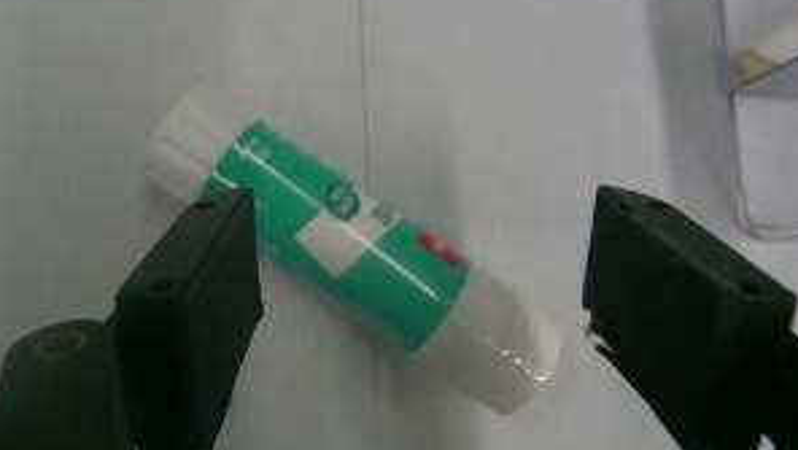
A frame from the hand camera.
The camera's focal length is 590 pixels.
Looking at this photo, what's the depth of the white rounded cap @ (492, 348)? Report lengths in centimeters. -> 12.1 centimeters.
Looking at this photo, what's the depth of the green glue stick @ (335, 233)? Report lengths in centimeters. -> 11.9 centimeters.
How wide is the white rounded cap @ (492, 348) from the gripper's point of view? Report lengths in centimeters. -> 2.5 centimeters.
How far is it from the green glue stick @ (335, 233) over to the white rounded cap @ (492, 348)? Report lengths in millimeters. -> 40 millimeters.
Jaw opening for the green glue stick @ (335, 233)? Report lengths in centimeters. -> 2.1 centimeters.
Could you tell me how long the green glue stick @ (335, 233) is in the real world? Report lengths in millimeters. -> 95 millimeters.
